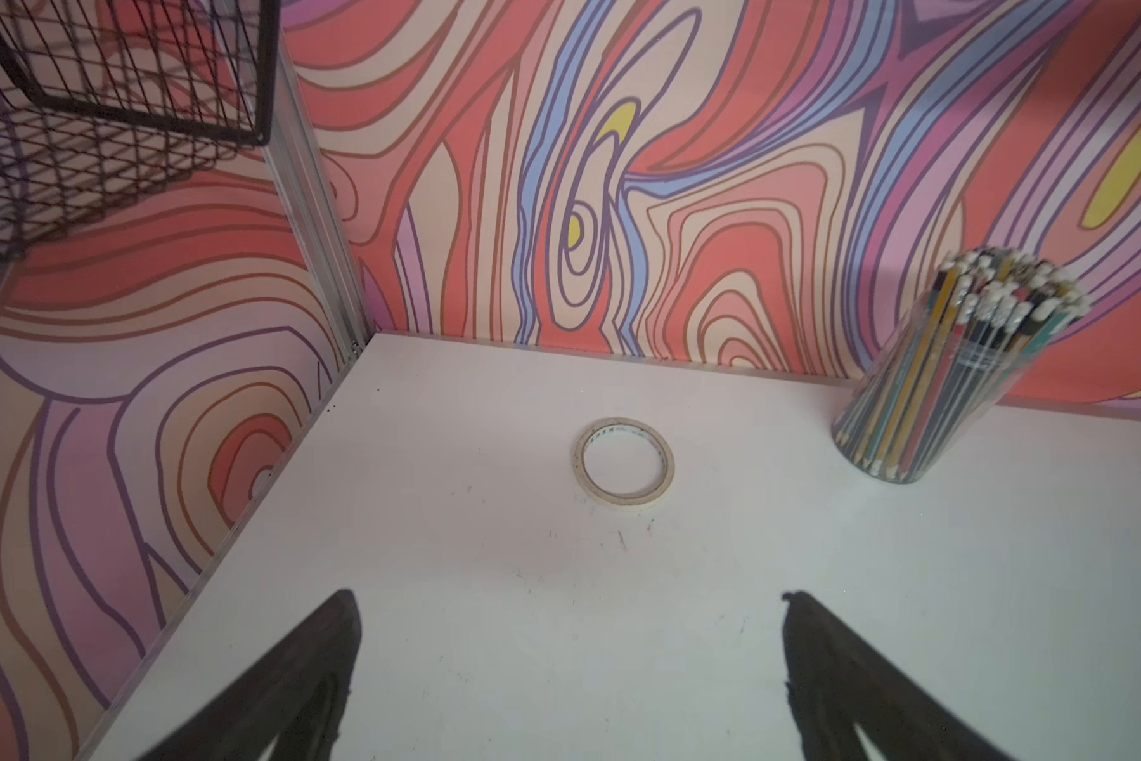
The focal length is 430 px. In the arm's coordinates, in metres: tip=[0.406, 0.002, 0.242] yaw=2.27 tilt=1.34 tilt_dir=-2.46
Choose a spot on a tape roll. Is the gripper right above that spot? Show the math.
Tape roll: pixel (621, 501)
Spot straight below the gripper: below the picture
Offset right in the picture ≈ 0.060 m
Offset up in the picture ≈ 0.169 m
Picture right, in the arm's axes = (cos(yaw), sin(yaw)) = (cos(2.27), sin(2.27)) = (-0.644, 0.765)
Picture up, in the arm's axes = (-sin(yaw), cos(yaw)) = (-0.765, -0.644)
Move = offset right × picture right + offset up × picture up = 0.060 × (-0.644, 0.765) + 0.169 × (-0.765, -0.644) = (-0.168, -0.063) m
Target = tip + move = (0.406, 0.002) + (-0.168, -0.063) = (0.238, -0.061) m
Length of the move = √((-0.168)² + (-0.063)²) = 0.179 m
Lined up (within 0.02 m)? 0.179 ≥ 0.02, so no
